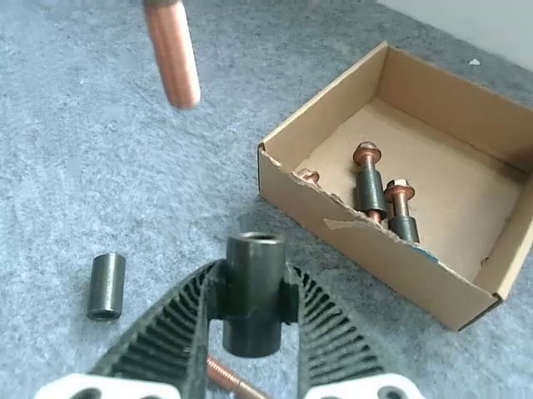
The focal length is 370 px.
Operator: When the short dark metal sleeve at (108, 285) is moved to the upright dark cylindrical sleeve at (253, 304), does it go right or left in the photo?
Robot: right
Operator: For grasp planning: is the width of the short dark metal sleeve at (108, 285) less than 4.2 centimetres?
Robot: yes
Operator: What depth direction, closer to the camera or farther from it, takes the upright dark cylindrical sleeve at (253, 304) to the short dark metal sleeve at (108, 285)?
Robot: farther
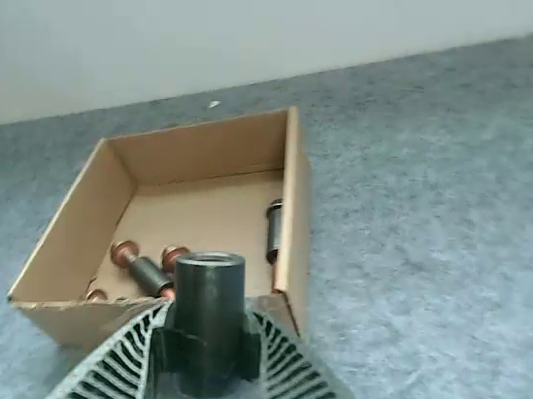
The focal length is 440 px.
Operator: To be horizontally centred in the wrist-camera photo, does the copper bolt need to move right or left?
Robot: right
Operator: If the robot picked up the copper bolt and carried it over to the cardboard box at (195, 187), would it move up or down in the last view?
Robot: up
